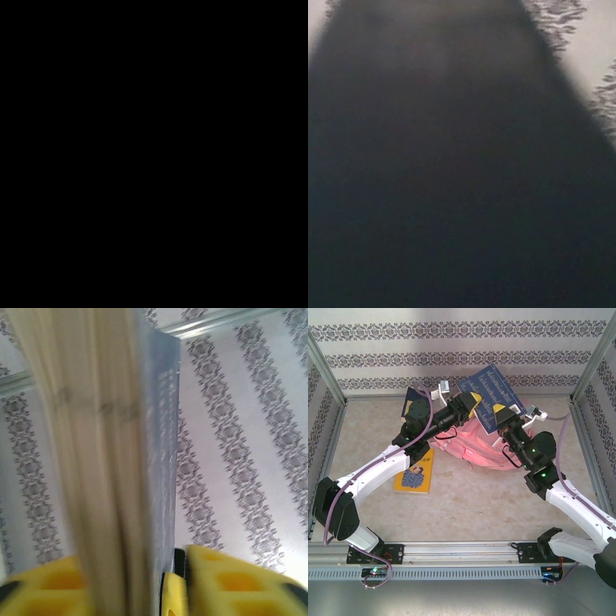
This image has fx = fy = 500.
Q: From this vantage point, how far off is the spot at 315,9? A rough figure will do.
A: 729 millimeters
Q: the depth at the spot at 610,115? A rough figure will do.
A: 744 millimeters
Q: For this image, determine the depth of the spot at 607,52. A rough figure will do.
A: 646 millimeters
Q: i need the depth for the spot at 598,24
A rough figure will do.
A: 612 millimeters
